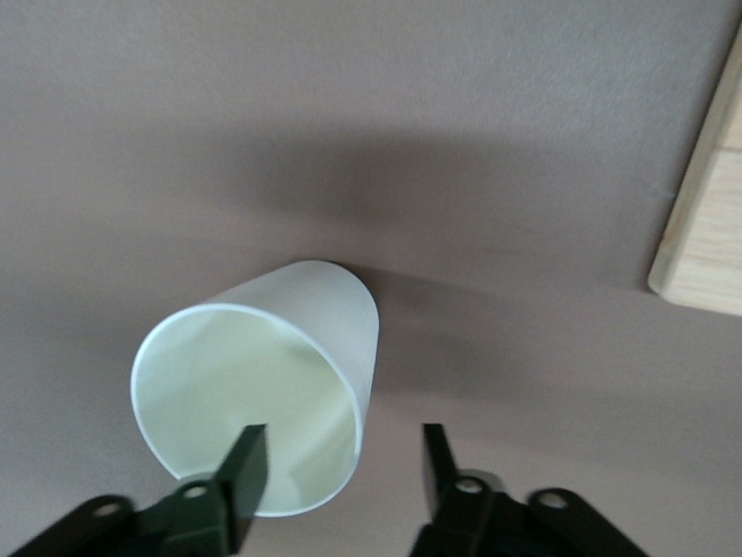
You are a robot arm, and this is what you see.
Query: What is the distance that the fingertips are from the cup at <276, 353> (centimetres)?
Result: 6.0cm
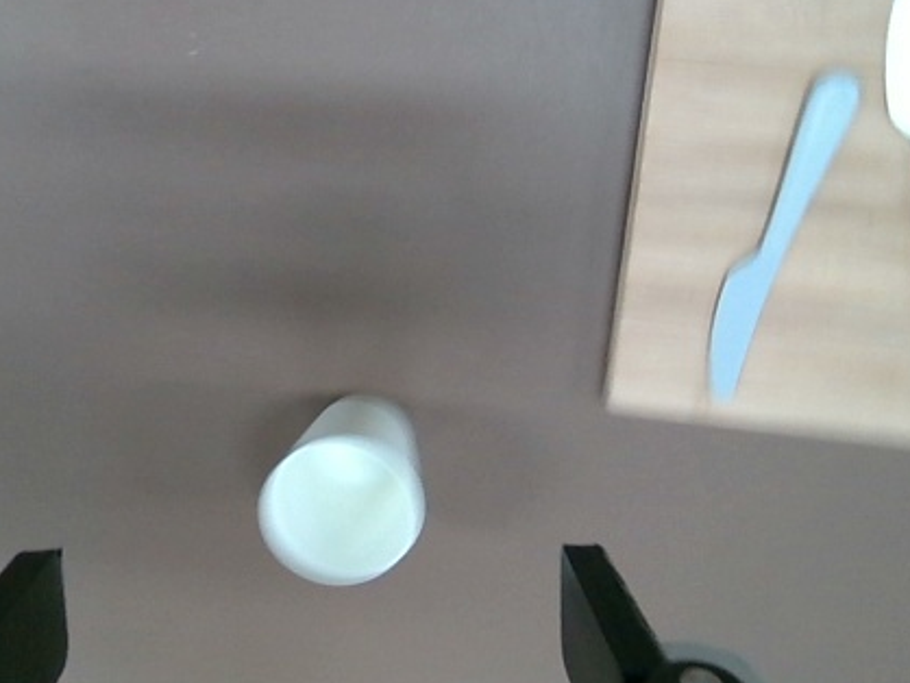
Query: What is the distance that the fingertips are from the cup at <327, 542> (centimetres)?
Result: 27.0cm
